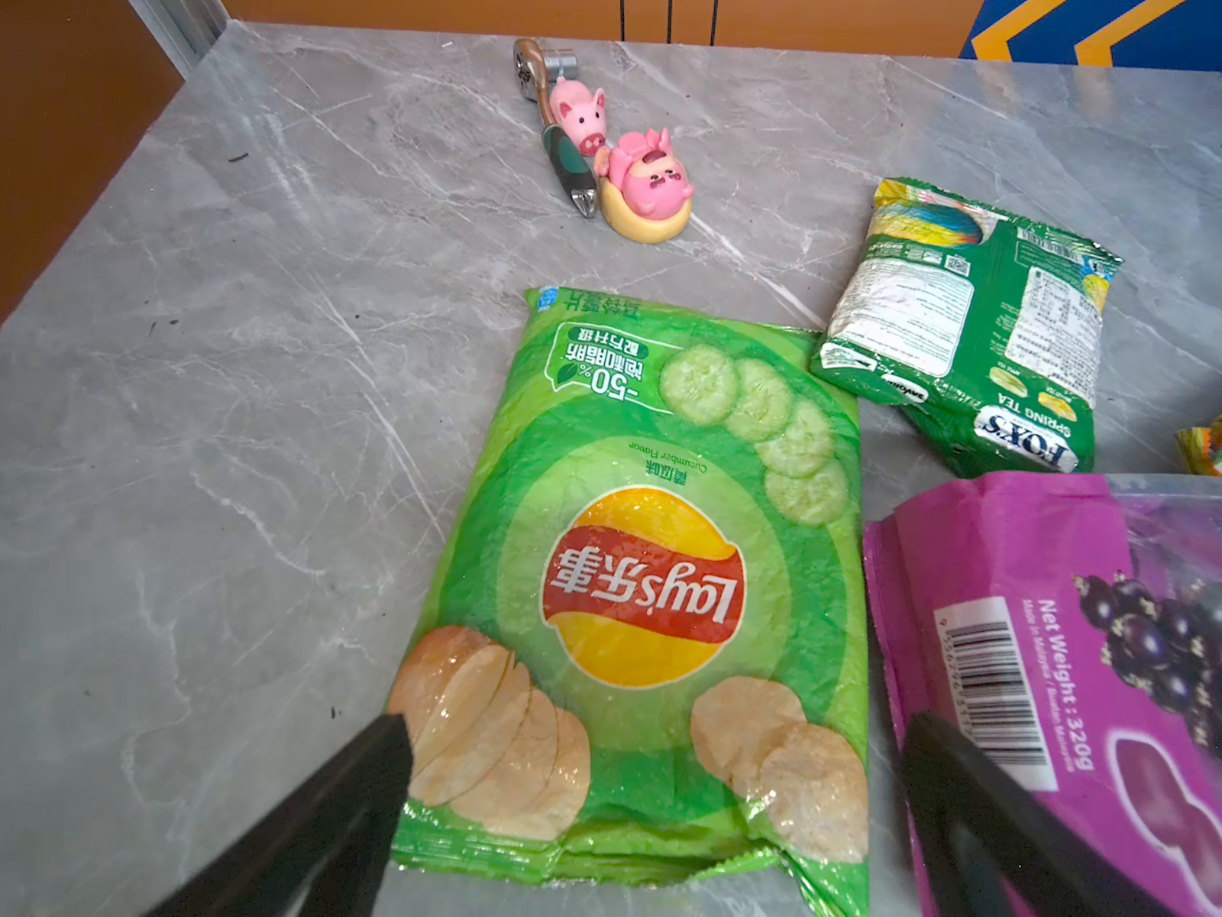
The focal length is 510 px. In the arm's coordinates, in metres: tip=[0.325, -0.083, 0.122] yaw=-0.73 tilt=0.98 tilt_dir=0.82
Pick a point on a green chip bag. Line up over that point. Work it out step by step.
Green chip bag: pixel (628, 692)
Where the gripper would land: (642, 753)
Offset right in the image ≈ -0.005 m
Offset up in the image ≈ 0.019 m
Image right, in the arm's axes = (cos(yaw), sin(yaw)) = (cos(-0.73), sin(-0.73)) = (0.745, -0.667)
Image up, in the arm's axes = (-sin(yaw), cos(yaw)) = (0.667, 0.745)
Move = offset right × image right + offset up × image up = -0.005 × (0.745, -0.667) + 0.019 × (0.667, 0.745) = (0.009, 0.017) m
Goal = tip + move = (0.325, -0.083) + (0.009, 0.017) = (0.334, -0.066) m
Length of the move = √(0.009² + 0.017²) = 0.019 m
Lined up to begin with (within 0.02 m)? 0.019 < 0.02, so yes
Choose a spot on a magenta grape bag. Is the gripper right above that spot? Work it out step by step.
Magenta grape bag: pixel (1178, 619)
Where the gripper would land: (642, 753)
Offset right in the image ≈ 0.163 m
Offset up in the image ≈ 0.033 m
Image right, in the arm's axes = (cos(yaw), sin(yaw)) = (cos(-0.73), sin(-0.73)) = (0.745, -0.667)
Image up, in the arm's axes = (-sin(yaw), cos(yaw)) = (0.667, 0.745)
Move = offset right × image right + offset up × image up = 0.163 × (0.745, -0.667) + 0.033 × (0.667, 0.745) = (0.143, -0.084) m
Goal = tip + move = (0.325, -0.083) + (0.143, -0.084) = (0.468, -0.167) m
Length of the move = √(0.143² + (-0.084)²) = 0.166 m
Lined up (within 0.02 m)? 0.166 ≥ 0.02, so no
